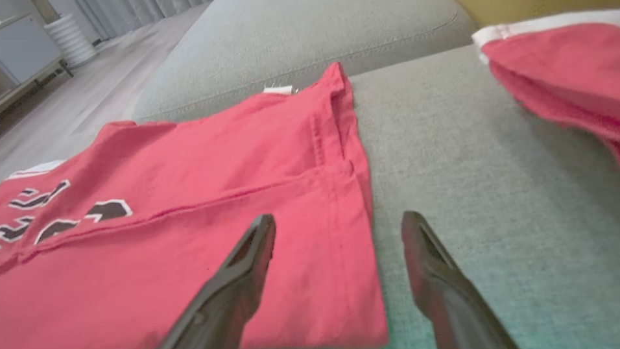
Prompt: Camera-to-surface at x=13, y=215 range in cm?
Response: 24.3 cm

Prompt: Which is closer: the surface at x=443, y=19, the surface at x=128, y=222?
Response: The surface at x=128, y=222

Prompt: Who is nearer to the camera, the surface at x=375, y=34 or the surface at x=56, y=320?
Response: The surface at x=56, y=320

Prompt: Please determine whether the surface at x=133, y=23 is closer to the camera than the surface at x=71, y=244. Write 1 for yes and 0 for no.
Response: 0

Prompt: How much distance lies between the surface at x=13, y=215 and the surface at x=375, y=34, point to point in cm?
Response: 42.4 cm

